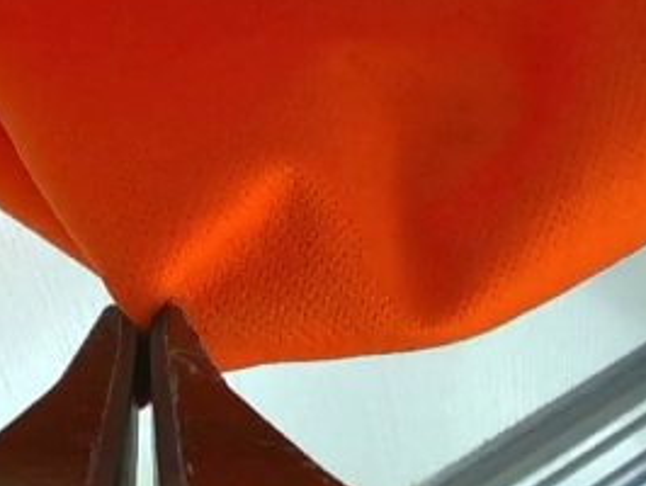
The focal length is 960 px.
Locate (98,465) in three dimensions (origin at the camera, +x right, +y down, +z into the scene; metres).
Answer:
(-0.020, 0.020, 0.083)

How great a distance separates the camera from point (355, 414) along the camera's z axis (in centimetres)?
41.3

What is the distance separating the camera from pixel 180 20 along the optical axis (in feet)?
0.665

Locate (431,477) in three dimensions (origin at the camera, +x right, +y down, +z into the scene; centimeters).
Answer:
(4.8, 11.2, 47.1)

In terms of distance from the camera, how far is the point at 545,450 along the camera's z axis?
0.517 m

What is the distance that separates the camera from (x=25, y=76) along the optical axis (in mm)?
187

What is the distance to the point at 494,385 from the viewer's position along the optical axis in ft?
1.535

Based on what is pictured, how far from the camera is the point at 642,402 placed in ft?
1.800

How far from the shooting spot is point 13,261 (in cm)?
28.5

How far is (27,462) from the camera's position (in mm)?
82

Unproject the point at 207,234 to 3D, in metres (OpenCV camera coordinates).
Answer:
(-0.019, -0.001, 0.150)

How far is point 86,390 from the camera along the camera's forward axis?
0.334 ft
